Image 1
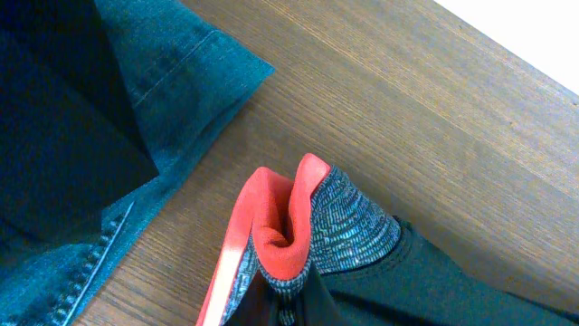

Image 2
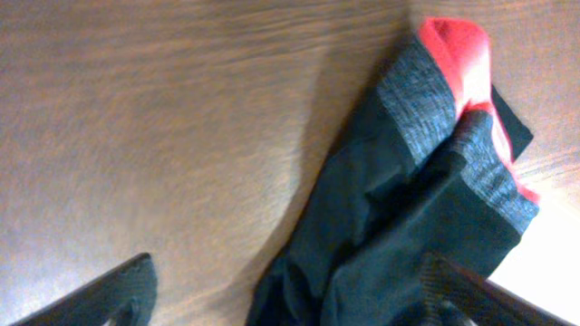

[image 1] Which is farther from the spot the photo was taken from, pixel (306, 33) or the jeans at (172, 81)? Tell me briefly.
pixel (306, 33)

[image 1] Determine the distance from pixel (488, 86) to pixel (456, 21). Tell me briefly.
Around 86 mm.

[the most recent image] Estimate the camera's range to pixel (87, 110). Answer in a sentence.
Its depth is about 155 mm.

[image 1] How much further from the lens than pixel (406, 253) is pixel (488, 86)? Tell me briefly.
By about 113 mm.

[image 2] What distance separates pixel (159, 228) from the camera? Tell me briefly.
Roughly 182 mm from the viewpoint.

